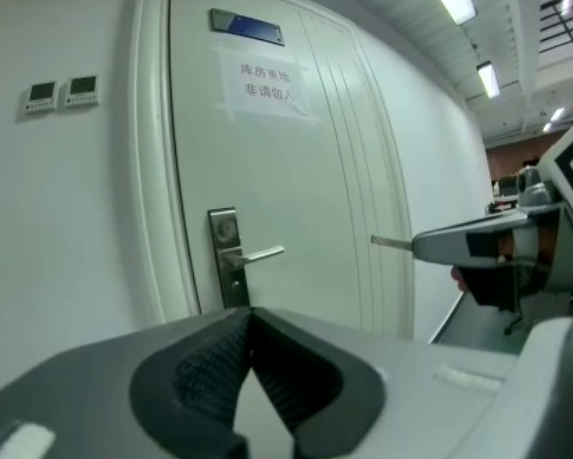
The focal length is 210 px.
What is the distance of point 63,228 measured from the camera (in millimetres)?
285

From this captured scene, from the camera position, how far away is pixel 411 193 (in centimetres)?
99.6

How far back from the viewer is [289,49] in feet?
2.00

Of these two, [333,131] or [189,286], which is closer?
[189,286]

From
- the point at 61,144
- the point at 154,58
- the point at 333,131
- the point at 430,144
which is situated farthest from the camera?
the point at 430,144

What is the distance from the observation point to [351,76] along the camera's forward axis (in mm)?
790

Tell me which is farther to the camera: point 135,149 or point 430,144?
point 430,144

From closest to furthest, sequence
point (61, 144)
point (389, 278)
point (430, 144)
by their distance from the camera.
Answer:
1. point (61, 144)
2. point (389, 278)
3. point (430, 144)

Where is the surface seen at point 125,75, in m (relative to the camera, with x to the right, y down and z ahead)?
(-0.377, -0.373, 0.333)

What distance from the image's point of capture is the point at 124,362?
1.93 inches

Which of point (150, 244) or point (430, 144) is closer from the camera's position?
point (150, 244)

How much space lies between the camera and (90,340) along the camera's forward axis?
30.9cm

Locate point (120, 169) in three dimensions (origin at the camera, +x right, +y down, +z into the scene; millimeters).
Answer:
(-353, -125, 349)

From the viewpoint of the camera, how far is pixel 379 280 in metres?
0.82

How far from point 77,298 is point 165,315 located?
199mm

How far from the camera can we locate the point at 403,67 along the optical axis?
46.01 inches

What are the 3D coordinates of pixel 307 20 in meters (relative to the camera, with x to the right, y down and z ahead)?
(0.131, -0.912, 0.675)

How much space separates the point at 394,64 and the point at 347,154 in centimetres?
101.2

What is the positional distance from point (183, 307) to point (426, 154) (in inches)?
58.24

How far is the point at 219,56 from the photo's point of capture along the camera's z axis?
0.47 meters

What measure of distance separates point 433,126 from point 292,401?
1852mm

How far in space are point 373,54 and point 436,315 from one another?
1618mm

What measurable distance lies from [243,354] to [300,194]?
54.0 centimetres
